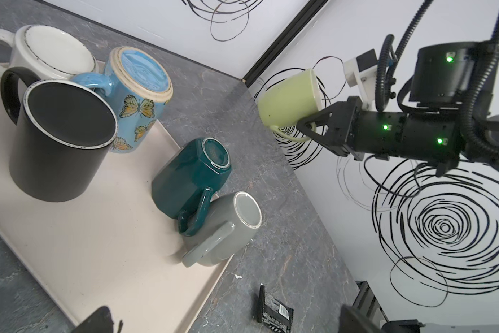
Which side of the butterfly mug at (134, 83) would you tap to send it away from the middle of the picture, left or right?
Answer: right
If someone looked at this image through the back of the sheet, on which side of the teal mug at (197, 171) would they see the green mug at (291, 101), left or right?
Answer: left
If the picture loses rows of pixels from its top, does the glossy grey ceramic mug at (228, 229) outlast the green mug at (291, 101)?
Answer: yes
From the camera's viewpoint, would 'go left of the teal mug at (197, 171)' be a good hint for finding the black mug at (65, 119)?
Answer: yes
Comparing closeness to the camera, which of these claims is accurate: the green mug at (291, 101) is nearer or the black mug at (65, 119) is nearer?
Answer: the black mug is nearer
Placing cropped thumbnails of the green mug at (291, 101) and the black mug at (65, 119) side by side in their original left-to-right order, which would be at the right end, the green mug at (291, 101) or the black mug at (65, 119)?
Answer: the green mug
